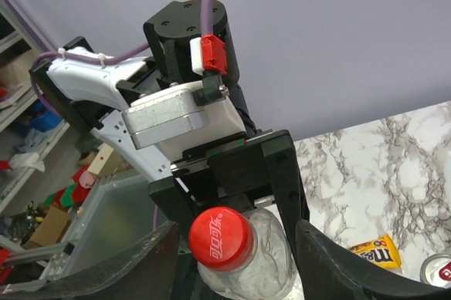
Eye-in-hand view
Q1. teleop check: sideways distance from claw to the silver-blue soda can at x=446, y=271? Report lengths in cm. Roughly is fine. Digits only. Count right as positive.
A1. 23

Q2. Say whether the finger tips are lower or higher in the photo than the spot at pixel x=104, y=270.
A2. higher

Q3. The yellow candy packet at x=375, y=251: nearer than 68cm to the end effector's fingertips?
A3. yep

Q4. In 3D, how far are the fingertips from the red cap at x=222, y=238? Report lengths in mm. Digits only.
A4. 13

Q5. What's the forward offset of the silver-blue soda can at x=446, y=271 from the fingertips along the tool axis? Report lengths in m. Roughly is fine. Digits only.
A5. 0.06

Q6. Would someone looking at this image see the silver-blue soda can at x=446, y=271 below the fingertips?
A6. yep

